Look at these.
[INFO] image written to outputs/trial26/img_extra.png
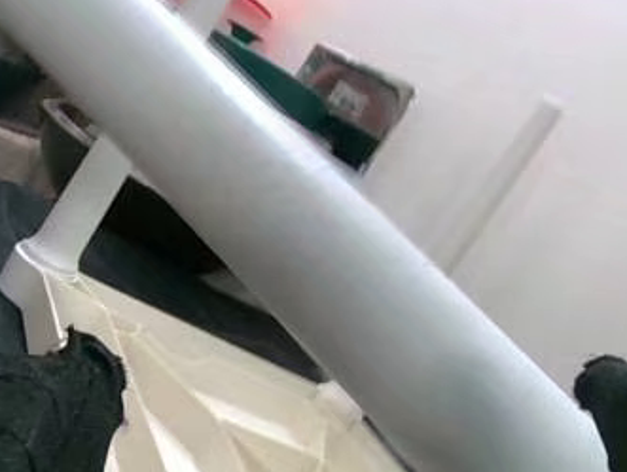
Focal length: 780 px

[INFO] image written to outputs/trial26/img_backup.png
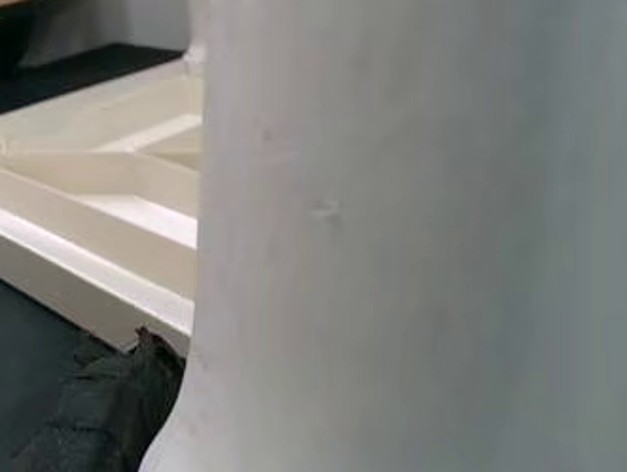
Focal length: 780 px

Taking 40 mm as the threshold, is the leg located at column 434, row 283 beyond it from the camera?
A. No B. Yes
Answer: B. Yes
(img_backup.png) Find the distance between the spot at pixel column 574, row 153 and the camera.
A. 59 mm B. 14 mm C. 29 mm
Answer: A. 59 mm
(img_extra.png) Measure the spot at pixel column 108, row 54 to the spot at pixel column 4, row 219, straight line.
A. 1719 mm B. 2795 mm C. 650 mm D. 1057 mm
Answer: C. 650 mm
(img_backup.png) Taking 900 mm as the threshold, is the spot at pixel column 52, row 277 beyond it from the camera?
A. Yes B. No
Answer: B. No
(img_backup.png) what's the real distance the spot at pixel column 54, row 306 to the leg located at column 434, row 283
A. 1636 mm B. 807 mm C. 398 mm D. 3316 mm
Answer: C. 398 mm
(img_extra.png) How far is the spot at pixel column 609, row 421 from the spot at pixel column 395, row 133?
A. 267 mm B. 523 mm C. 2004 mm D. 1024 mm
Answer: D. 1024 mm
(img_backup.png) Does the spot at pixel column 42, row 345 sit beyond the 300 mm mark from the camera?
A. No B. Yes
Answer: B. Yes
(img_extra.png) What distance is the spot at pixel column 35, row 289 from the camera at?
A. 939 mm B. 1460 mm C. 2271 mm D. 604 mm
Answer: D. 604 mm
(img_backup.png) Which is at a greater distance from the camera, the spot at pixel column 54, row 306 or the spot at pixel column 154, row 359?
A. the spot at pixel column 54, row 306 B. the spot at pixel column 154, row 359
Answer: A. the spot at pixel column 54, row 306
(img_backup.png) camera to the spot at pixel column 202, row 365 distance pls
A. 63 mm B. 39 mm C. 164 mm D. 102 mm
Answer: A. 63 mm
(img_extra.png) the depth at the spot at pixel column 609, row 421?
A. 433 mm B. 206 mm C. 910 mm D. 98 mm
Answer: D. 98 mm
